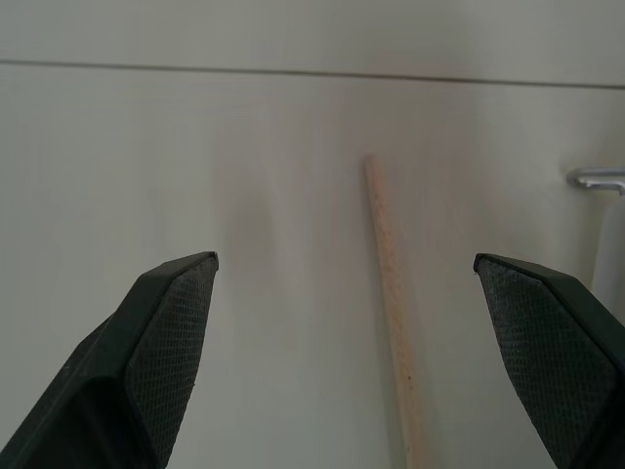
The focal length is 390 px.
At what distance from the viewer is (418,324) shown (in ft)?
0.447

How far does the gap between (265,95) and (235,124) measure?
0.66 inches

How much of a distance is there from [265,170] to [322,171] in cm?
2.2

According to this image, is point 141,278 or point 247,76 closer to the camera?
point 141,278

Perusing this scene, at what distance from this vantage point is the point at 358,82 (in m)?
0.156

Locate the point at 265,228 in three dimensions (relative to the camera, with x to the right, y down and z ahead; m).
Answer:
(-0.017, -0.003, 0.144)

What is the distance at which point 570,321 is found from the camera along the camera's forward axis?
0.217ft

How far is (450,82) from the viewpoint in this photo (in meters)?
0.158

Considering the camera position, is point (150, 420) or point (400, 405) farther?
point (400, 405)

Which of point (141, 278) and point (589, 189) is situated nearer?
point (141, 278)

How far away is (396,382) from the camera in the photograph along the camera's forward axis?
133 mm

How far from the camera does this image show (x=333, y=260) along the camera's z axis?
0.467ft

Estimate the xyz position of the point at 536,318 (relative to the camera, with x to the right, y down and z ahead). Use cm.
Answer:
(4.3, 1.6, 7.4)

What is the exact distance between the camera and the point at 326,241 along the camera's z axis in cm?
14.4

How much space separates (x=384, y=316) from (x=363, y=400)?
30mm

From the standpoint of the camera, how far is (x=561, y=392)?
0.222 ft

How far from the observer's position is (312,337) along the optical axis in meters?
0.136

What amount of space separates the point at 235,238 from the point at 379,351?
65 mm

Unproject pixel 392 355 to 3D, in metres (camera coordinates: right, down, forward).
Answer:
(0.028, 0.042, 0.135)

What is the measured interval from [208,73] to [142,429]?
0.135 meters

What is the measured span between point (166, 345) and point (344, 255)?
8.4 cm
